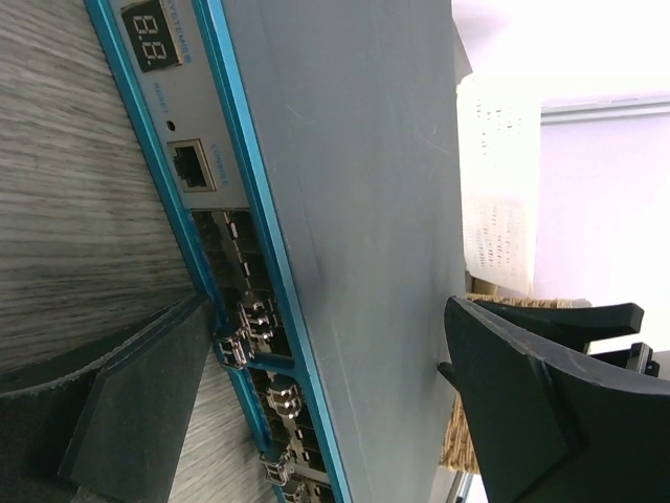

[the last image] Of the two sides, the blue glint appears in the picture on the left.
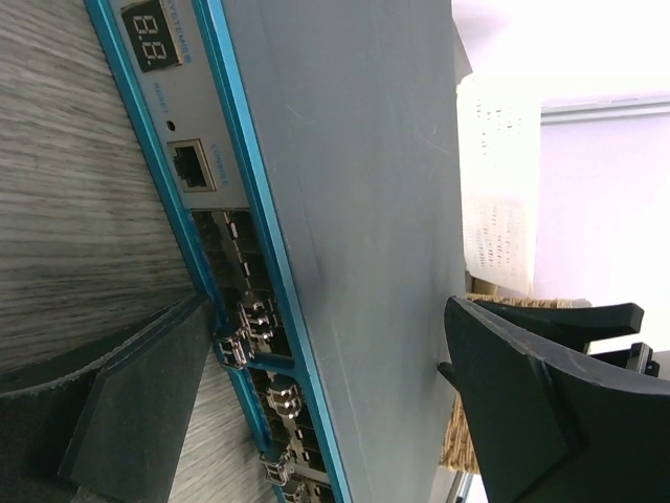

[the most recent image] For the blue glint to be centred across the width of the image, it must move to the right.
